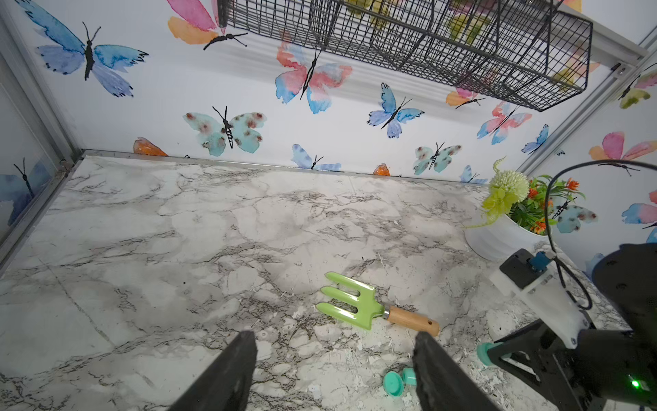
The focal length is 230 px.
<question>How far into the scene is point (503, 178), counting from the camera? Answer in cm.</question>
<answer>Around 43.5 centimeters.</answer>
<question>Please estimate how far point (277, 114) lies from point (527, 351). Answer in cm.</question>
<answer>Around 51.0 centimeters.</answer>
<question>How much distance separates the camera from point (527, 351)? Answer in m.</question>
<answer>Around 0.246 meters.</answer>
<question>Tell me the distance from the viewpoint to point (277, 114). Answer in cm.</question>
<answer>Around 47.4 centimeters.</answer>
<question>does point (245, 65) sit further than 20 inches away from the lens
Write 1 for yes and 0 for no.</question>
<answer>0</answer>
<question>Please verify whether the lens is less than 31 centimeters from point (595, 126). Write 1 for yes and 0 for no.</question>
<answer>0</answer>
